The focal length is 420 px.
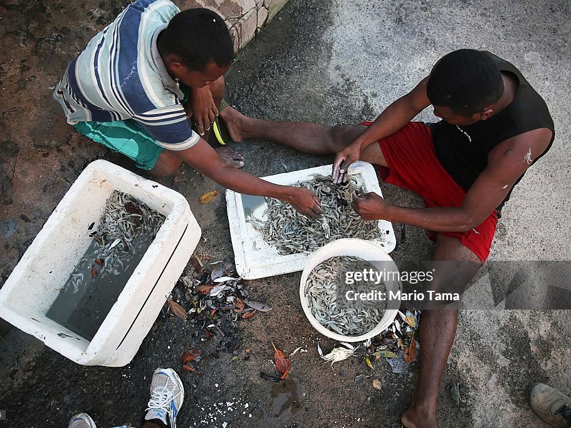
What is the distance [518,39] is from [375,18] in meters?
1.30

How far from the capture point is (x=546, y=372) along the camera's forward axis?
2998mm

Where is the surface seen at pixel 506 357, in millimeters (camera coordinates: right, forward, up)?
(1544, 3006, -1006)

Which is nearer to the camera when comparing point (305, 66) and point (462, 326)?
point (462, 326)

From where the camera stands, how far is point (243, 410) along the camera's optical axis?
278 cm

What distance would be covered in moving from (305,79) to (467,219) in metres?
1.88

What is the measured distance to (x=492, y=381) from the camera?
295 centimetres

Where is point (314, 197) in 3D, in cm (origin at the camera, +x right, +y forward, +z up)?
(19, 277, 11)

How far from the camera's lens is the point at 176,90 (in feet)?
7.60

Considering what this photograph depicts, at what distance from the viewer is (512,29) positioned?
392cm

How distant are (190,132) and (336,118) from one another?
163 centimetres

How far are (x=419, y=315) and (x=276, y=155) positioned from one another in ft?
5.35

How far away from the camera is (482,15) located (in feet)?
13.0

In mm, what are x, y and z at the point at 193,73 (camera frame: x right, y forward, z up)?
(-452, 2056, 688)

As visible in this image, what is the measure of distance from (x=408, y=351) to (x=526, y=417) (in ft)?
2.86

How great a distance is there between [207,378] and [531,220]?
2.70m

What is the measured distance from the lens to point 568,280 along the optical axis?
10.5 feet

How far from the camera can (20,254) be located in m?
2.83

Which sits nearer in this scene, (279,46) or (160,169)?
(160,169)

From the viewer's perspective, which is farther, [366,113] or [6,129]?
[366,113]

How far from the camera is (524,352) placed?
303cm
